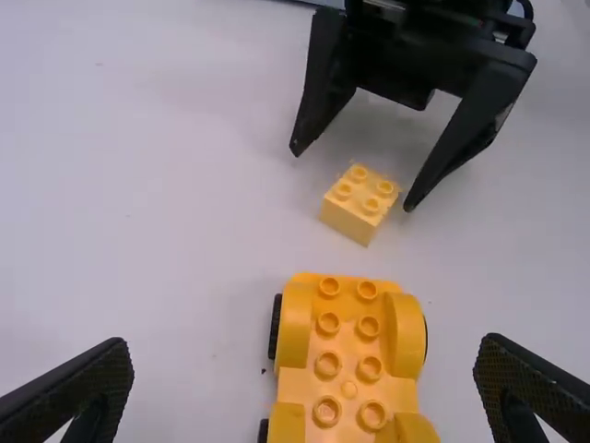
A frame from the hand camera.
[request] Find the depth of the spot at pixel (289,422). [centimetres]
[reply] Approx. 11.5cm
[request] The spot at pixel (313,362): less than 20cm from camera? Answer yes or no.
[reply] Yes
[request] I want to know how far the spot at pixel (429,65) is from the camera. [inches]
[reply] Approx. 8.0in
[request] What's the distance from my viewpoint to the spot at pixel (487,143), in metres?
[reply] Approx. 0.209m
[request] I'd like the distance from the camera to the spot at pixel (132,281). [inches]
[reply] Approx. 6.7in
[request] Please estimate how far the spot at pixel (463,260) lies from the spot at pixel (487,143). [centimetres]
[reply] Approx. 7.1cm
